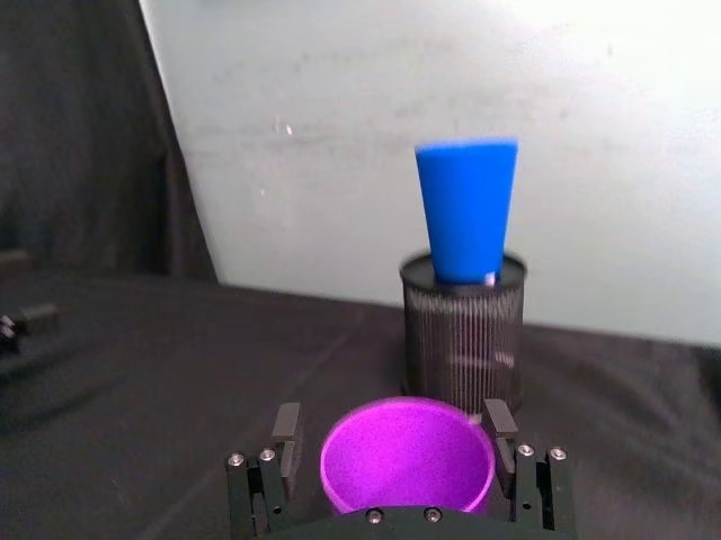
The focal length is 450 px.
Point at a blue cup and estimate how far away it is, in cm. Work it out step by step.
Position in the image: (466, 174)
Edge pixels: (425, 211), (508, 211)
Size in the image = 508 - 425 = 83 px
True size ≈ 5.0 cm
Depth = focal length · true size / size in the image = 450 · 5.0 / 83 = 27.1 cm
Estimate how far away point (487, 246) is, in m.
0.270
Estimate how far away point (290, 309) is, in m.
0.495
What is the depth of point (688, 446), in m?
0.257
